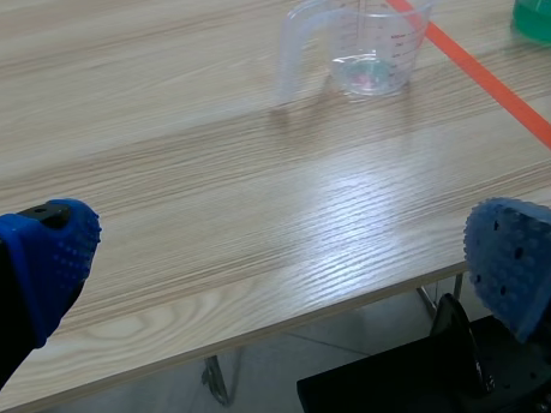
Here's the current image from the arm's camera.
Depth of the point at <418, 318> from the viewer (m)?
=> That's 1.076 m.
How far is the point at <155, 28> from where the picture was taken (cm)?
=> It's 52.8 cm away.
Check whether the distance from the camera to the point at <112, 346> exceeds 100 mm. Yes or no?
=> Yes
